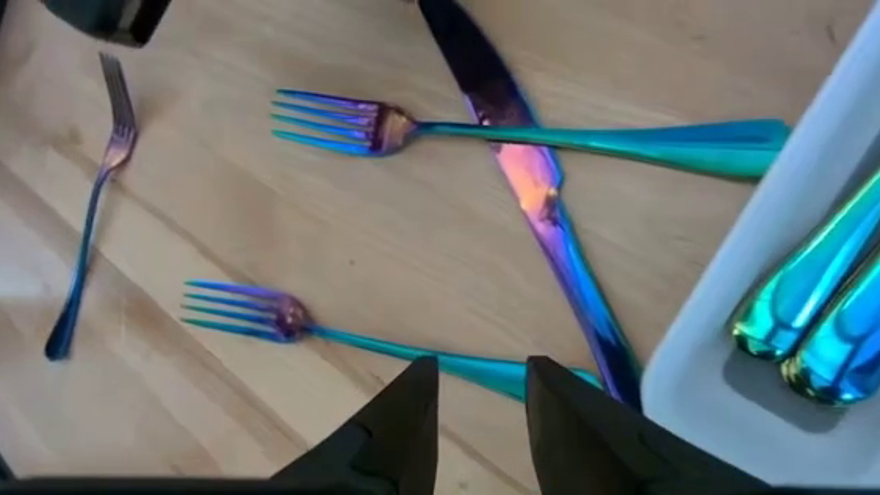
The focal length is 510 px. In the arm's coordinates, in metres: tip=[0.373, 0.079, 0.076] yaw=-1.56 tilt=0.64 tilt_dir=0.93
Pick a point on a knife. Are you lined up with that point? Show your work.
Knife: at (498, 104)
Spot straight below the gripper: (585, 340)
Offset right in the image ≈ -0.034 m
Offset up in the image ≈ 0.090 m
Image right, in the arm's axes = (cos(yaw), sin(yaw)) = (cos(-1.56), sin(-1.56)) = (0.011, -1.000)
Image up, in the arm's axes = (-sin(yaw), cos(yaw)) = (1.000, 0.011)
Move = offset right · image right + offset up · image up = -0.034 · (0.011, -1.000) + 0.090 · (1.000, 0.011) = (0.090, 0.035) m
Goal = tip + move = (0.373, 0.079) + (0.090, 0.035) = (0.463, 0.114) m
Length of the move = √(0.090² + 0.035²) = 0.097 m
Lined up (within 0.02 m)? 0.097 ≥ 0.02, so no
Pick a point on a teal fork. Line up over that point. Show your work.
Teal fork: at (727, 149)
Spot straight below the gripper: (585, 340)
Offset right in the image ≈ 0.044 m
Offset up in the image ≈ 0.063 m
Image right, in the arm's axes = (cos(yaw), sin(yaw)) = (cos(-1.56), sin(-1.56)) = (0.011, -1.000)
Image up, in the arm's axes = (-sin(yaw), cos(yaw)) = (1.000, 0.011)
Move = offset right · image right + offset up · image up = 0.044 · (0.011, -1.000) + 0.063 · (1.000, 0.011) = (0.063, -0.043) m
Goal = tip + move = (0.373, 0.079) + (0.063, -0.043) = (0.436, 0.036) m
Length of the move = √(0.063² + (-0.043)²) = 0.076 m
Lined up before moving (within 0.02 m)? 0.076 ≥ 0.02, so no
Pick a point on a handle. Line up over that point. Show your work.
Handle: at (780, 307)
Spot straight below the gripper: (585, 340)
Offset right in the image ≈ 0.057 m
Offset up in the image ≈ 0.012 m
Image right, in the arm's axes = (cos(yaw), sin(yaw)) = (cos(-1.56), sin(-1.56)) = (0.011, -1.000)
Image up, in the arm's axes = (-sin(yaw), cos(yaw)) = (1.000, 0.011)
Move = offset right · image right + offset up · image up = 0.057 · (0.011, -1.000) + 0.012 · (1.000, 0.011) = (0.013, -0.057) m
Goal = tip + move = (0.373, 0.079) + (0.013, -0.057) = (0.386, 0.022) m
Length of the move = √(0.013² + (-0.057)²) = 0.058 m
Lined up before moving (within 0.02 m)? 0.058 ≥ 0.02, so no
